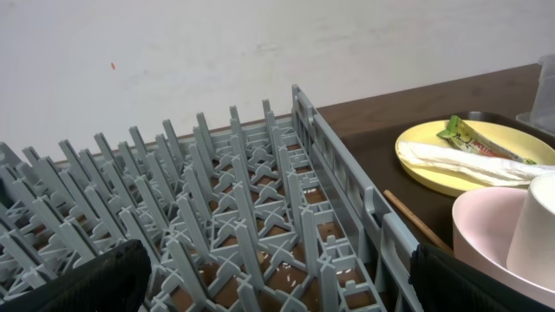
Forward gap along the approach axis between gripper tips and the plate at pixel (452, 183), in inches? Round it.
Roughly 9 in
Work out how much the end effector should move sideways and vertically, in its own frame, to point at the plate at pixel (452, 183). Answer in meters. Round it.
Right: 0.21 m, then down: 0.11 m
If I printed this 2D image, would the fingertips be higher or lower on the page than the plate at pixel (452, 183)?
Lower
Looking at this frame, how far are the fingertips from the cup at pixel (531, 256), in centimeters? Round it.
Roughly 22 cm
